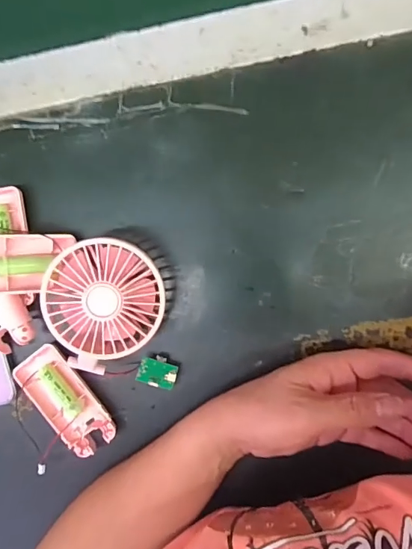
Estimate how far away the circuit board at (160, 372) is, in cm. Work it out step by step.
Opposite edges: (138, 366), (177, 379)
Real size ≈ 3.3 cm
Size in pixels = √((177 - 138)² + (379 - 366)²) = 41 px
Focal length ≈ 440 px
Distance from the camera = focal length × real size / size in pixels = 440 × 3.3 / 41 = 35.4 cm
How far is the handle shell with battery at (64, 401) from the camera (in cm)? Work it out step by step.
Opposite edges: (34, 351), (106, 443)
Real size ≈ 9.9 cm
Size in pixels = √((106 - 34)² + (443 - 351)²) = 117 px
Distance from the camera = focal length × real size / size in pixels = 440 × 9.9 / 117 = 37.2 cm
